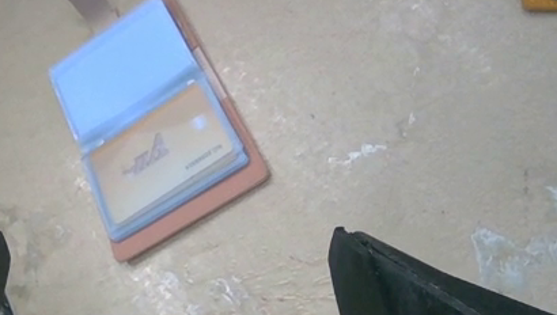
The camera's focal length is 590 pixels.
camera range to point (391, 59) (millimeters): 339
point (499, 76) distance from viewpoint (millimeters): 320
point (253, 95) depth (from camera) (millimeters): 357
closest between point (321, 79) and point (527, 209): point (527, 209)
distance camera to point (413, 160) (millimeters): 319
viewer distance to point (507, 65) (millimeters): 320
